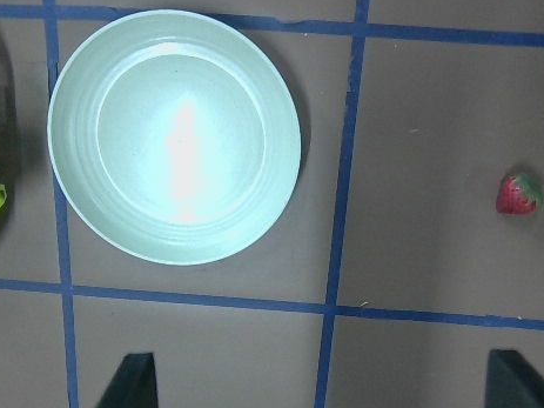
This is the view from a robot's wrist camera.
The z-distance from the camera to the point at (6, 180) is 18.4 in.
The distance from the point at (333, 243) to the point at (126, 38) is 9.0 in.
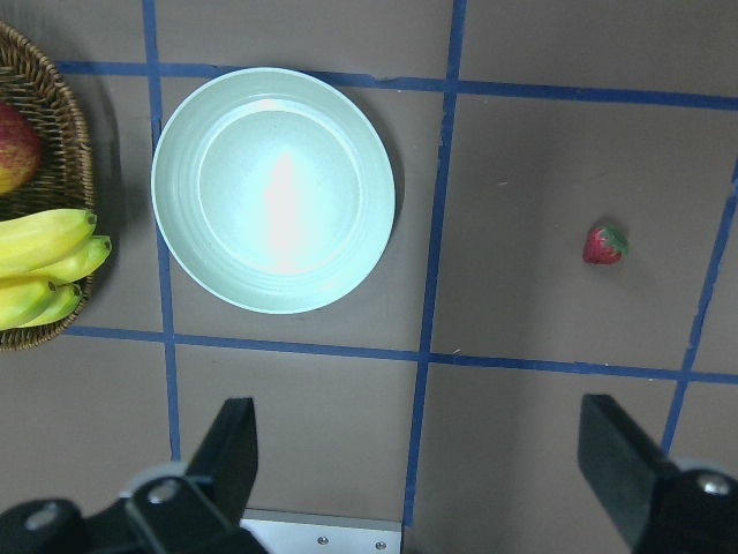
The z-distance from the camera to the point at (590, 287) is 18.4 in.
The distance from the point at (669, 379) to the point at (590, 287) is 4.7 in.
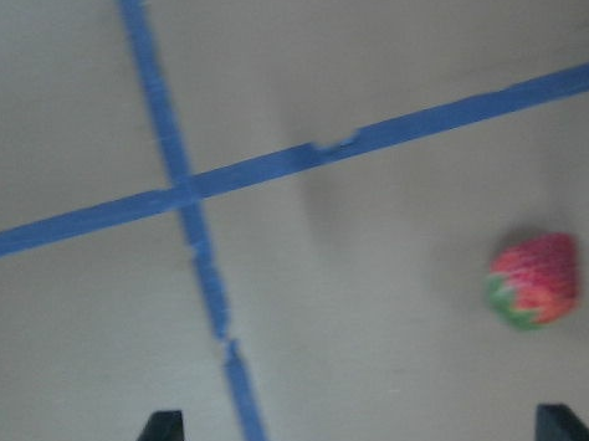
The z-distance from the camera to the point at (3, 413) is 9.8 in.
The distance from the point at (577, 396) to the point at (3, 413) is 9.4 in.
